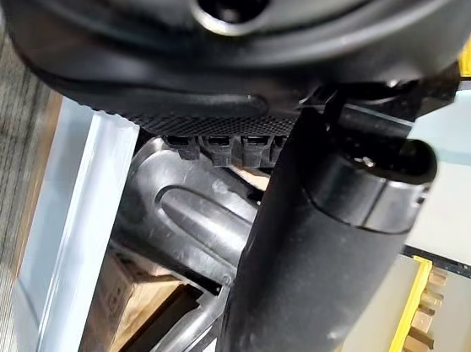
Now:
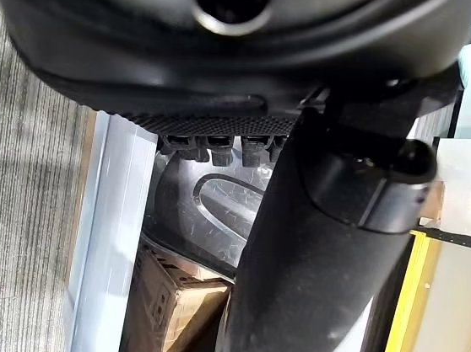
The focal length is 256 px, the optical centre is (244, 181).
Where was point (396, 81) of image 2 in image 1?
on the gripper
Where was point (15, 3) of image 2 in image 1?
on the gripper
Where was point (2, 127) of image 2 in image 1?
out of view
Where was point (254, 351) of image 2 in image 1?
on the gripper
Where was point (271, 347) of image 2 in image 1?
on the gripper
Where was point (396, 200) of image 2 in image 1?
on the gripper
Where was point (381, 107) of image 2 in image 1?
on the gripper
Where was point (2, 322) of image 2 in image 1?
out of view
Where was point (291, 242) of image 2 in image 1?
on the gripper
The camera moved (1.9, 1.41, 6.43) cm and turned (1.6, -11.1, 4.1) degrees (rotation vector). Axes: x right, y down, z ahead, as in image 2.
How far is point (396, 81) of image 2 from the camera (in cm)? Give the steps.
In image 1: it moves with the camera, so can't triangulate
Estimated depth ≈ 5.2 cm
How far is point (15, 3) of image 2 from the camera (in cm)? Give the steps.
In image 1: it moves with the camera, so can't triangulate
Estimated depth ≈ 4.6 cm
